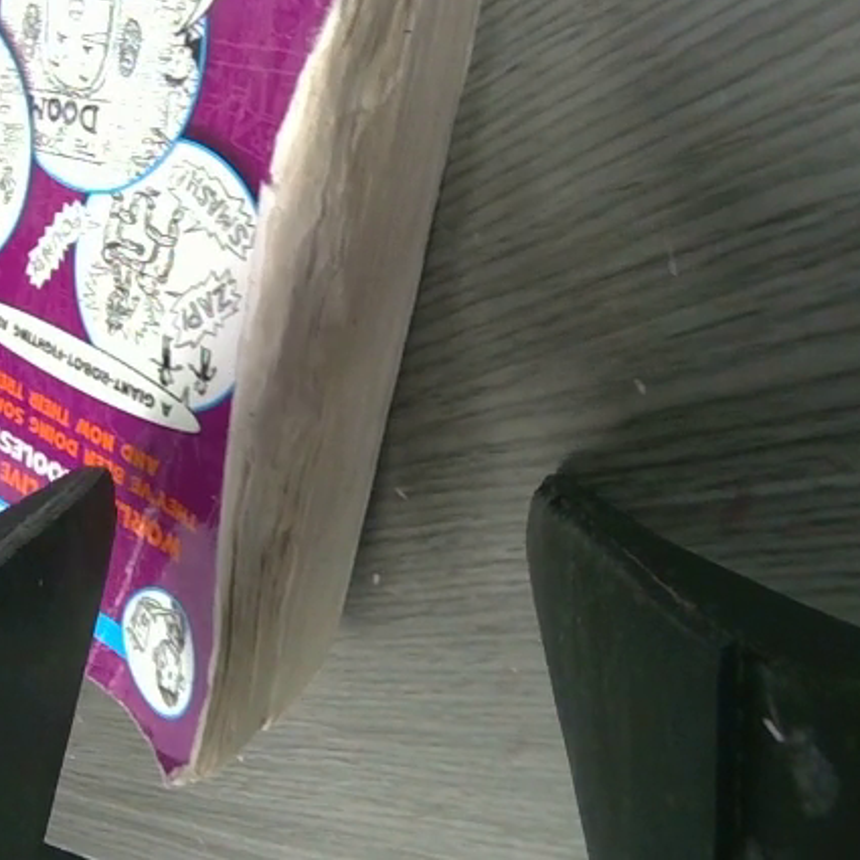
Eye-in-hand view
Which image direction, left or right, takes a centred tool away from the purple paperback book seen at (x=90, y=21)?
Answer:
Right
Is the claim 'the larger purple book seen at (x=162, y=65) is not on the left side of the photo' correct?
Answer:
No
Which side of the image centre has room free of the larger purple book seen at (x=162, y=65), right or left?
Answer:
Right
